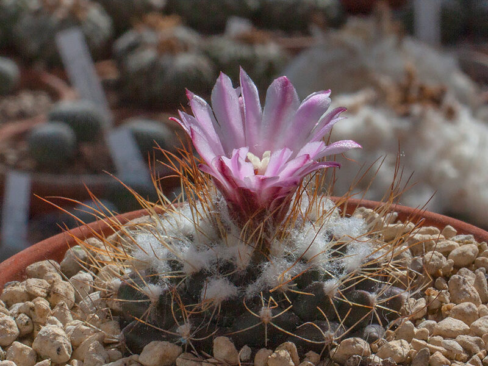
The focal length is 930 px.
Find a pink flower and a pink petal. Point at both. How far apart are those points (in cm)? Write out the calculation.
Pink flower: pixel (261, 142), depth ≈ 15.7 cm
Pink petal: pixel (228, 114), depth ≈ 15.6 cm
Difference in the image plane ≈ 0.7 cm
Depth difference = 15.7 − 15.6 = 0.1 cm
Distance = √(difference in the image plane² + depth difference²) = √(0.7² + 0.1²) = 0.7 cm
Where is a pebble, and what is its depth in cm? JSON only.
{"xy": [451, 328], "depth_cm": 15.6}
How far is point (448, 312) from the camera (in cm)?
16.3
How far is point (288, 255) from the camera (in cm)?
15.3
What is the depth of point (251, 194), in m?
0.151
